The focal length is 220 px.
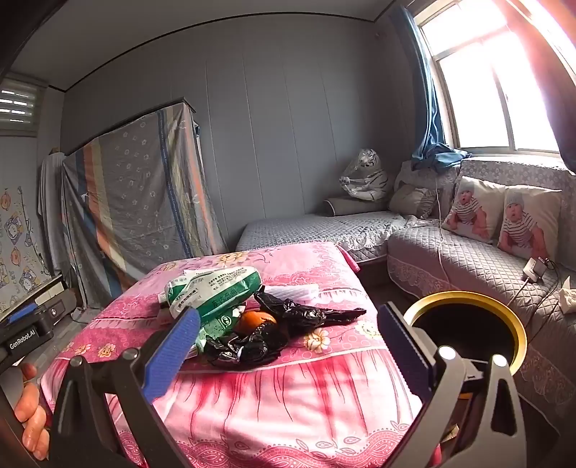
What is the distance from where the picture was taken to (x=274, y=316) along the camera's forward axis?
36.9 cm

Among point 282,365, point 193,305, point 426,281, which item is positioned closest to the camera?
point 282,365

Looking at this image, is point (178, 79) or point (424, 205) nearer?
point (424, 205)

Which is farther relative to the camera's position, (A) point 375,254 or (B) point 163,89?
(B) point 163,89

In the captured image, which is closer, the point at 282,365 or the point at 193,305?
the point at 282,365

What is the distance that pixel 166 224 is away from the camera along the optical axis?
1.55 metres

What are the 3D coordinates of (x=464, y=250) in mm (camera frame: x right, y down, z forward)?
(817, 28, 788)

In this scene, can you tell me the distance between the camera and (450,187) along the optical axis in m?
1.30

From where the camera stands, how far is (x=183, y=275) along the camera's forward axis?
43.2 cm

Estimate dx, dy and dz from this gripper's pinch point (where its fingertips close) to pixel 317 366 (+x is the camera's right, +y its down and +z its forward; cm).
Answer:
(3.8, 12.6, 13.3)

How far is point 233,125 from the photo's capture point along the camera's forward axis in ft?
6.20

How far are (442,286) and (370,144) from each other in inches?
72.27

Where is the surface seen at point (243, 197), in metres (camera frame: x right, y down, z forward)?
(-0.434, -0.464, 2.096)

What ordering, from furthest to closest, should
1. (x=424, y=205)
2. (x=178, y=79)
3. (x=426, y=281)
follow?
(x=178, y=79)
(x=424, y=205)
(x=426, y=281)

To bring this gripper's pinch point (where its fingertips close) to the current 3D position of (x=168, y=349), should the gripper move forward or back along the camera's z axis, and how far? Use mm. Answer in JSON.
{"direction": "back", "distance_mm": 56}

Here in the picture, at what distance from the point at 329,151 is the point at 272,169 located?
61.3 centimetres

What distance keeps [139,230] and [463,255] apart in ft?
7.01

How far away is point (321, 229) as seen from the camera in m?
1.54

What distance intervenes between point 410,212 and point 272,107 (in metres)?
1.61

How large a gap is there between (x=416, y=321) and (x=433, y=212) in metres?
1.39

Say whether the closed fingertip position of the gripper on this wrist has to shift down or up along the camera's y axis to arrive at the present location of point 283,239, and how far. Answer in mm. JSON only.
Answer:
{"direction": "up", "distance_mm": 67}

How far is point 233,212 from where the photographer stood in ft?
6.96

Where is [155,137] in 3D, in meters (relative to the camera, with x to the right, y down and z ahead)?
(-1.039, -0.841, 1.356)

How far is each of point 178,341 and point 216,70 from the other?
100.13 inches

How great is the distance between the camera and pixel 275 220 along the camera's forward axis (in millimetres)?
2063

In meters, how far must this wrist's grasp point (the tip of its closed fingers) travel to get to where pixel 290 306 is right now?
0.26

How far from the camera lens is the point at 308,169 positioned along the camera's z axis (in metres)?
2.11
